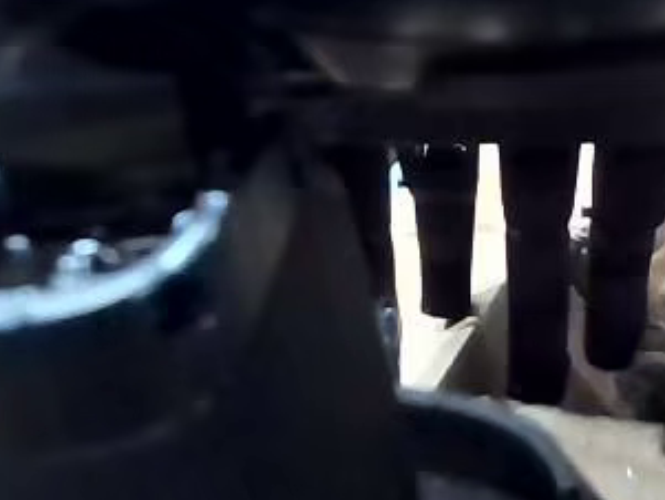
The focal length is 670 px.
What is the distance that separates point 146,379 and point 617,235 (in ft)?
0.289

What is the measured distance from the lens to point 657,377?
131 millimetres

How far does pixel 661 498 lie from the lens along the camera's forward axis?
11.5 cm

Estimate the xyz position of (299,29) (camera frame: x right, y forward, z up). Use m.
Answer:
(-0.002, 0.048, 0.015)

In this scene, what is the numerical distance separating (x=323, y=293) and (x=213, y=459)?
0.52 inches

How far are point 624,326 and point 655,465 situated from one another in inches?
1.12

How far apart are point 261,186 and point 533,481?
72mm

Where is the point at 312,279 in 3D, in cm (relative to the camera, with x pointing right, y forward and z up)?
(-0.1, 4.8, -0.2)

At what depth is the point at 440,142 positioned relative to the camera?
0.175ft

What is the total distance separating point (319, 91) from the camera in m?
0.052

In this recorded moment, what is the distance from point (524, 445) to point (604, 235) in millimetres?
38

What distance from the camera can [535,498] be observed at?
9.5 centimetres

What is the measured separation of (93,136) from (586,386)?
0.400ft

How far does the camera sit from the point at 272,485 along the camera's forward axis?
0.048m

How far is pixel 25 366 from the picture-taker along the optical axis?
0.138ft

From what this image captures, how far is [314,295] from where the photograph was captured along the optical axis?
0.048m

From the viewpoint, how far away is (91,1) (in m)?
0.049

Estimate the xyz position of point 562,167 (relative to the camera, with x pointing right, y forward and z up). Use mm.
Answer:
(37, 104, 13)

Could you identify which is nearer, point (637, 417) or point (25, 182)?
point (25, 182)

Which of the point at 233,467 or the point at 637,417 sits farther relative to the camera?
the point at 637,417

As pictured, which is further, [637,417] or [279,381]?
[637,417]
